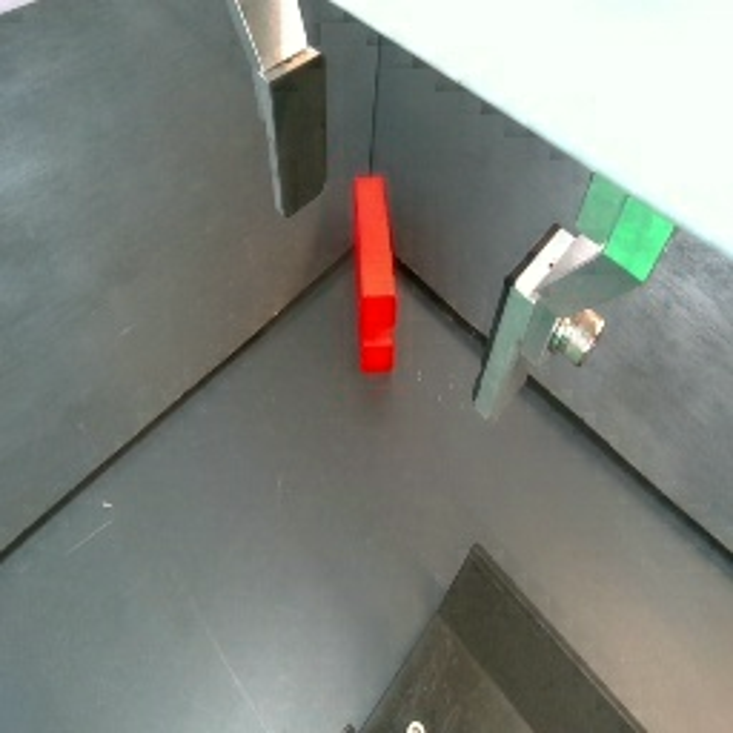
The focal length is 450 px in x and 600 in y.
Input: Give an estimate of the distance between the surface at x=691, y=284 and the surface at x=436, y=554. Round it.
Output: about 8 inches
Input: Of the surface at x=307, y=700 and the surface at x=176, y=176, which is a longer way from the camera?
Output: the surface at x=176, y=176
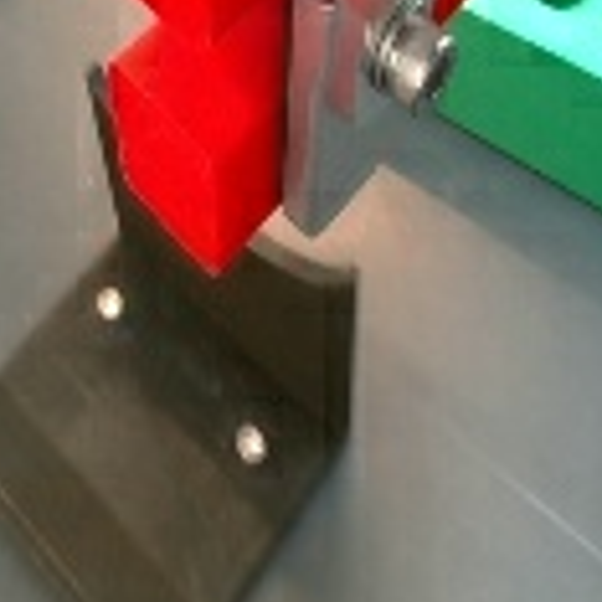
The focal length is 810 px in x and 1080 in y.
Input: Give an estimate of the distance between the surface at x=33, y=594 and the surface at x=403, y=563. Round it.
Output: about 5 inches
Input: Of the surface at x=223, y=131 and the surface at x=342, y=347, which is a longer way from the camera?
Output: the surface at x=342, y=347
